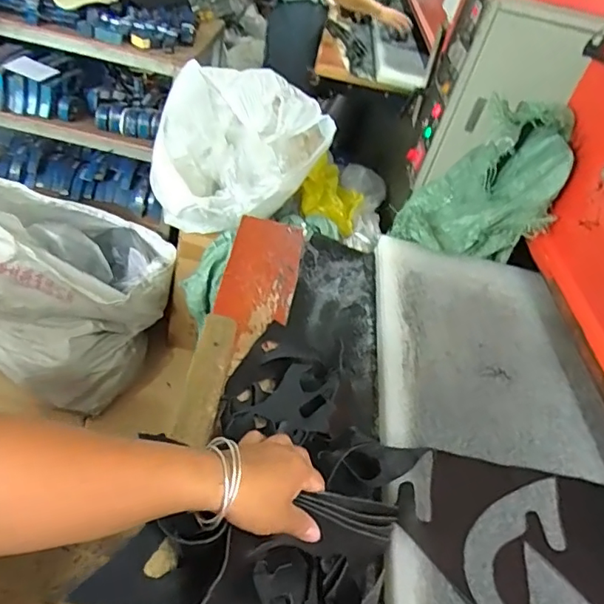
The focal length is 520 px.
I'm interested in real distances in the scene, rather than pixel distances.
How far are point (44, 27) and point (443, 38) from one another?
112.6cm

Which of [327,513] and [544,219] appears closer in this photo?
[327,513]

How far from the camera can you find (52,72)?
56.26 inches

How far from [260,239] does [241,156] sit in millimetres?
579

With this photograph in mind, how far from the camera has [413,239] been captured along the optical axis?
36.20 inches

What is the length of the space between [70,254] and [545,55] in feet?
4.60

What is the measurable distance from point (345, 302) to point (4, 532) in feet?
1.86

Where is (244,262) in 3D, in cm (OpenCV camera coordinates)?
(-8.9, -6.1, 79.8)

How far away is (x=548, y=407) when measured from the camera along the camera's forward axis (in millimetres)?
699

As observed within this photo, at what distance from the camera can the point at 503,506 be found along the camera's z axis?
1.879 feet

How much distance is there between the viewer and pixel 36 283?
1442 mm

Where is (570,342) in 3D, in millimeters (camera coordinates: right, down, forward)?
(378, 57, 766)

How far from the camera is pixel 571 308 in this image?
785mm

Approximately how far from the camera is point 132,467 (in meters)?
0.38

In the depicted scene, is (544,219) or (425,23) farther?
(425,23)

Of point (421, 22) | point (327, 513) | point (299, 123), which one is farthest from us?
point (421, 22)

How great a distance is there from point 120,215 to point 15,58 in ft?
1.73

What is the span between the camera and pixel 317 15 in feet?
7.01

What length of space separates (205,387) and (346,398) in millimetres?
178

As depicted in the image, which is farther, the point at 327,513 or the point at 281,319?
the point at 281,319

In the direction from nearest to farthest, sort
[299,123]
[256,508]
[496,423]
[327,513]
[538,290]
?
[256,508] → [327,513] → [496,423] → [538,290] → [299,123]

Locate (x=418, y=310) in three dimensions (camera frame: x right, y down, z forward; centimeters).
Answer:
(17.2, 1.2, 79.4)

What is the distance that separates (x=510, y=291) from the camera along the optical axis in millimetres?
859
